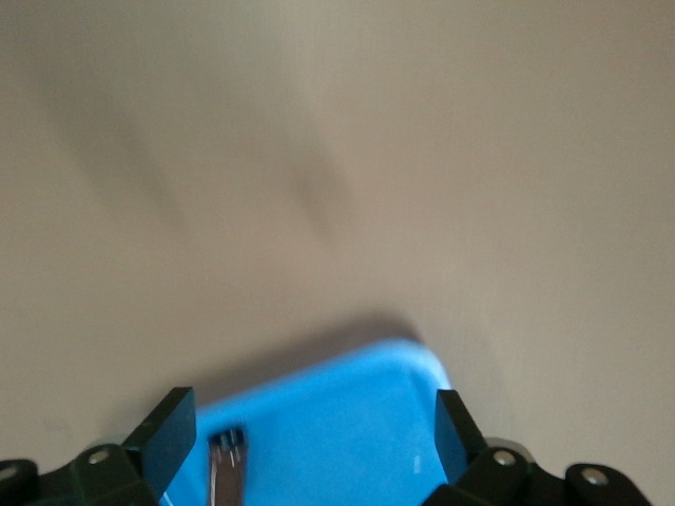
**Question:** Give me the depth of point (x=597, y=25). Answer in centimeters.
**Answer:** 25.8

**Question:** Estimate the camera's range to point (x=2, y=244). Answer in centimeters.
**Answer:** 28.6

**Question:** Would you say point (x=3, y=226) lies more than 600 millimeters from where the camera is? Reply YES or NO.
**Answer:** NO

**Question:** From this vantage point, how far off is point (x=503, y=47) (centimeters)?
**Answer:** 26.1

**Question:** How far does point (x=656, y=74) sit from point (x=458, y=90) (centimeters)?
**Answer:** 12.9

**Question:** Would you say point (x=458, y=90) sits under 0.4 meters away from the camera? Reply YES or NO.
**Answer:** YES

